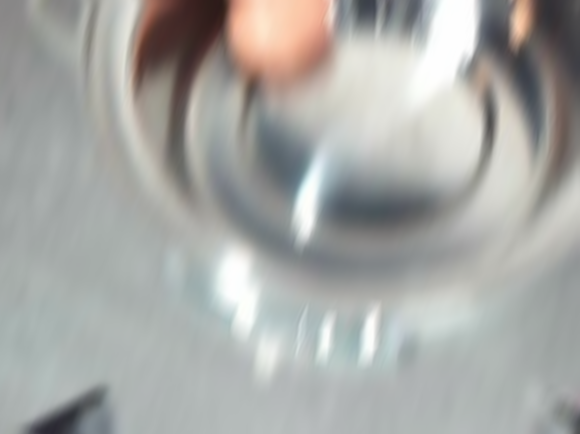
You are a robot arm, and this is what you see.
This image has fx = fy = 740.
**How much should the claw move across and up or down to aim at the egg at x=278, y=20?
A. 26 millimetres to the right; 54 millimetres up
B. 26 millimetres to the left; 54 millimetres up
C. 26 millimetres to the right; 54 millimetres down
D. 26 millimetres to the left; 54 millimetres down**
B. 26 millimetres to the left; 54 millimetres up

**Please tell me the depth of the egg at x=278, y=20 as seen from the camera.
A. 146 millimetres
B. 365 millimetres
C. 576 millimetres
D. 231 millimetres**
B. 365 millimetres

